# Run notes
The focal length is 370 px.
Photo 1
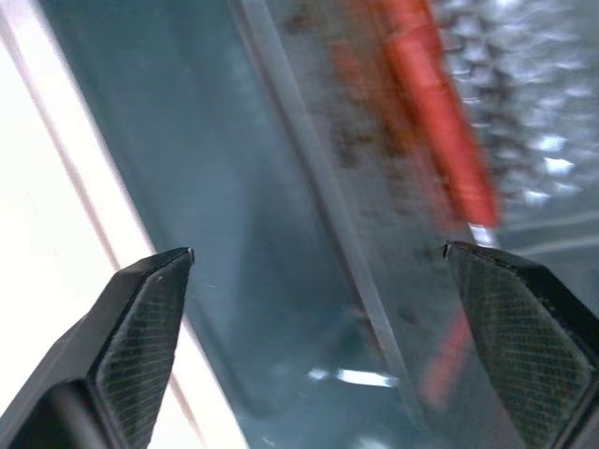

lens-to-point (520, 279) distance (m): 0.071
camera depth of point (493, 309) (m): 0.079
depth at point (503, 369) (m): 0.076
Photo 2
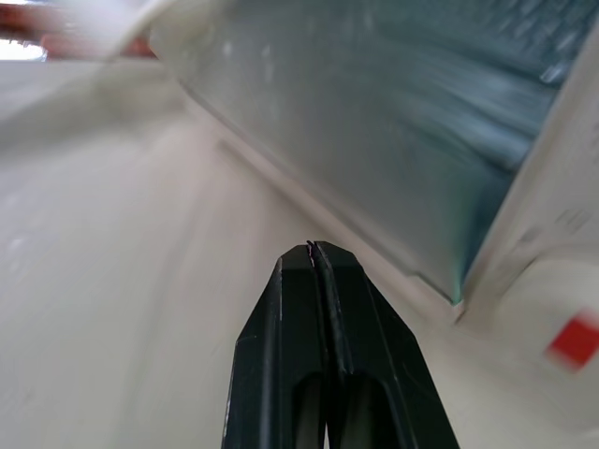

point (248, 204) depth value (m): 0.266
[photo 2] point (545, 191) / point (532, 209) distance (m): 0.008
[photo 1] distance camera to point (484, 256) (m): 0.084
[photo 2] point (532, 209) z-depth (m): 0.112
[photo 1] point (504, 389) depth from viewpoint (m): 0.075
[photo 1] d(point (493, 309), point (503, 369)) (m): 0.012
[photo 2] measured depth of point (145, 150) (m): 0.323
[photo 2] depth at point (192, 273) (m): 0.228
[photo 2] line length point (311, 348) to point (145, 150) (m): 0.307
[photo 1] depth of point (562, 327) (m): 0.061
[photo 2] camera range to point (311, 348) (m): 0.060
